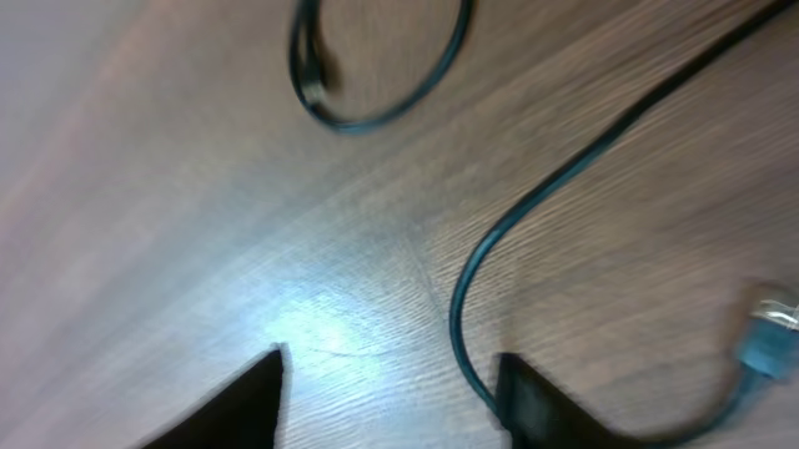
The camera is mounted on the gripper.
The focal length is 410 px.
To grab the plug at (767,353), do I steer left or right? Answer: Right, that's it.
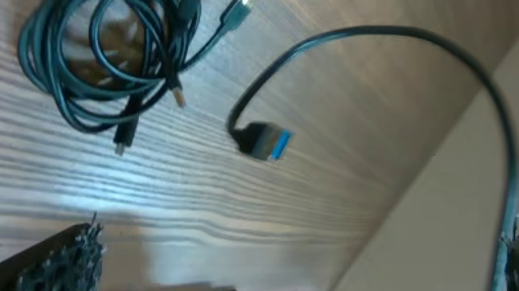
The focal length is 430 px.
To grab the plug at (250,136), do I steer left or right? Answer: Left, that's it.
